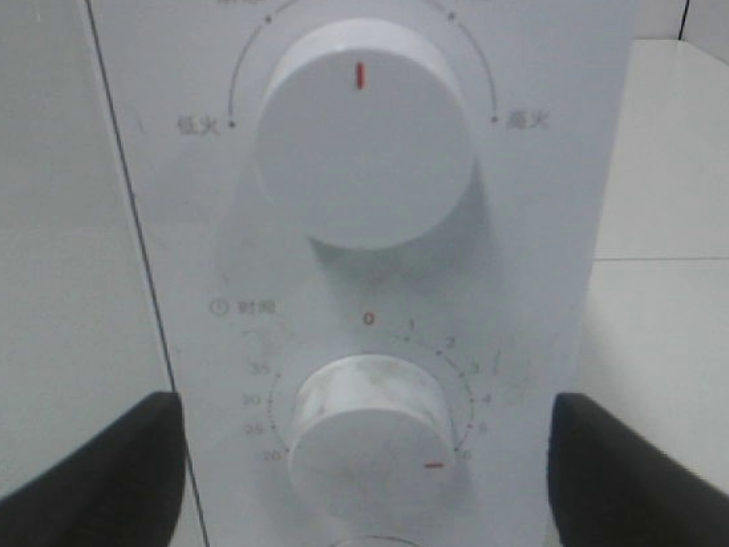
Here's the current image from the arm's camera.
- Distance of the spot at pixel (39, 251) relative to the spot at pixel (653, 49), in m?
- Straight line: 1.012 m.
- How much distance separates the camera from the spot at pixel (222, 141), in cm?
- That's 13.3 cm.
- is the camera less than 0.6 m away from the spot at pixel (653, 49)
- No.
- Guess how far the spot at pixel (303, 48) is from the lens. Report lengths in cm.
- Around 11.8 cm.
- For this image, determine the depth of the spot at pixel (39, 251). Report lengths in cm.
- Close to 14.8 cm.
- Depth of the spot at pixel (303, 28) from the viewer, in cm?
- Depth: 12.2 cm.
